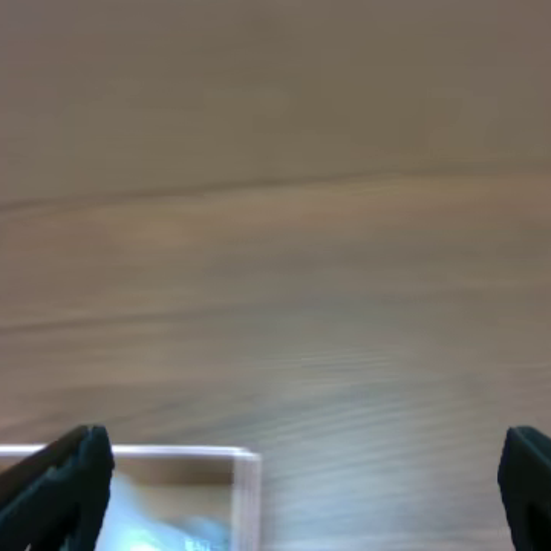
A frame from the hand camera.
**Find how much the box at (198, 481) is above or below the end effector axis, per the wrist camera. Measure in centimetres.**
Down by 23.6 cm.

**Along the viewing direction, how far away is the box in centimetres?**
38.5 cm.

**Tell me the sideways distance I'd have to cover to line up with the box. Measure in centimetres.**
Left by 7.8 cm.

